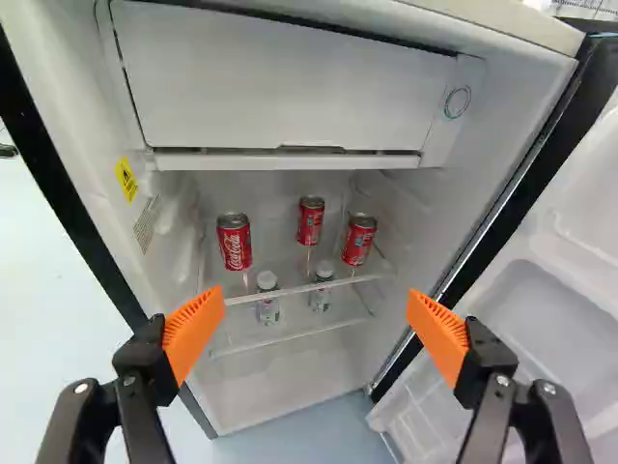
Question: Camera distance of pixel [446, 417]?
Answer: about 37.7 cm

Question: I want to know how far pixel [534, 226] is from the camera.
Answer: about 22.3 cm

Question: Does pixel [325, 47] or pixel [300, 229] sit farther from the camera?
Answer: pixel [300, 229]

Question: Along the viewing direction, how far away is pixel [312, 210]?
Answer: about 47.8 cm

